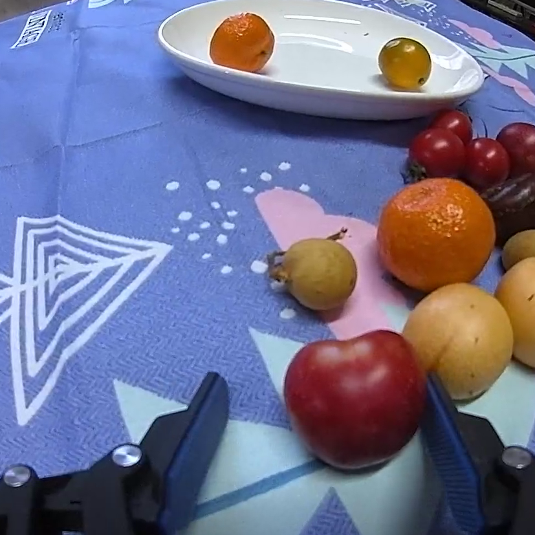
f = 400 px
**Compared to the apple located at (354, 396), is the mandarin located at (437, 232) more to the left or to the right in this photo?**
Right.

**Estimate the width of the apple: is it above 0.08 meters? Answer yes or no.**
No.

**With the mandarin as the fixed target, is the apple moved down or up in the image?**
Up.

